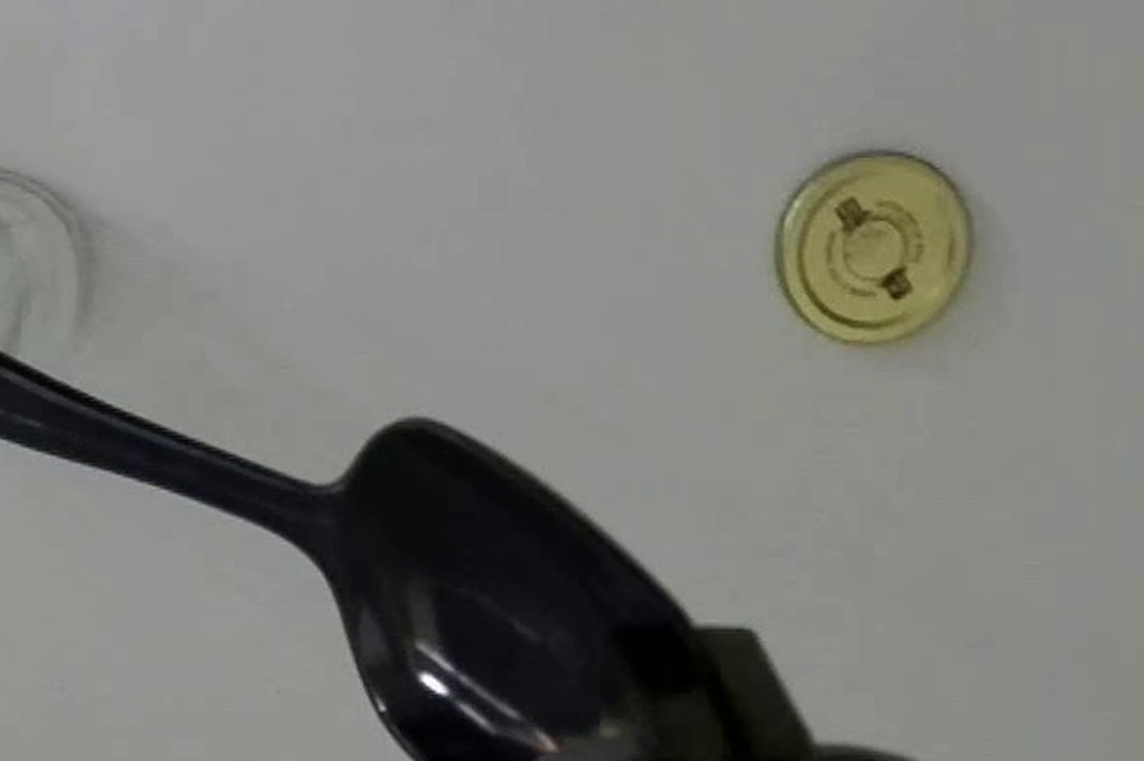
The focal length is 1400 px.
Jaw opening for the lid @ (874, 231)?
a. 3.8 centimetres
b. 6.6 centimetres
b
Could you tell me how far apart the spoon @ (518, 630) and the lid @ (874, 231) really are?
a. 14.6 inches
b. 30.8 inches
a
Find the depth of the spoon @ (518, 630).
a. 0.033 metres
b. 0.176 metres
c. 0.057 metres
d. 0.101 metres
b
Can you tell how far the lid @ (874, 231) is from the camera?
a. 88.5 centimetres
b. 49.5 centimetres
b
